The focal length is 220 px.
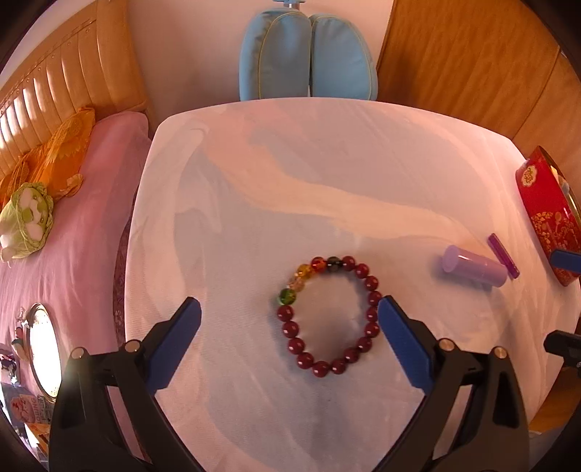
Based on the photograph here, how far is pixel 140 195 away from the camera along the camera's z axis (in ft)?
0.523

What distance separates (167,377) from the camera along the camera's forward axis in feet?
0.222

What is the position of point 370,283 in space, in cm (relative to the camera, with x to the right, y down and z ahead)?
(5.2, 2.8, 13.0)

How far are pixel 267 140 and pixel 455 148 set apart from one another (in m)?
0.260

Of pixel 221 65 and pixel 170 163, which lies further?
pixel 221 65

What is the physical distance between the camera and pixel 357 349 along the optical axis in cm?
11.4

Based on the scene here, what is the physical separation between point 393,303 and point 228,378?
9.9cm

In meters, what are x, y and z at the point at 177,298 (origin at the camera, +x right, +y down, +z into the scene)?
(-0.070, 0.038, 0.125)

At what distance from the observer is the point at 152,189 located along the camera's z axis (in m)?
0.163

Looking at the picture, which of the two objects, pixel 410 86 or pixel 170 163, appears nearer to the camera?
pixel 170 163

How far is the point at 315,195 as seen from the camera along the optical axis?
6.58 inches

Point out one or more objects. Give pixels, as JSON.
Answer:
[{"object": "pink sheet", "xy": [73, 218]}, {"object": "dark red bead bracelet", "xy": [329, 315]}]

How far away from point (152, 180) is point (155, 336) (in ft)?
0.486

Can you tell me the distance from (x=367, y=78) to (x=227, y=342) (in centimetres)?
73.7

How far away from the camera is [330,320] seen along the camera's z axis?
12.5 cm

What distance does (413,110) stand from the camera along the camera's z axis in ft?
0.858

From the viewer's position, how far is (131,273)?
0.423ft

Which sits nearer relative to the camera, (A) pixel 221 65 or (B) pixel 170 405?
(B) pixel 170 405
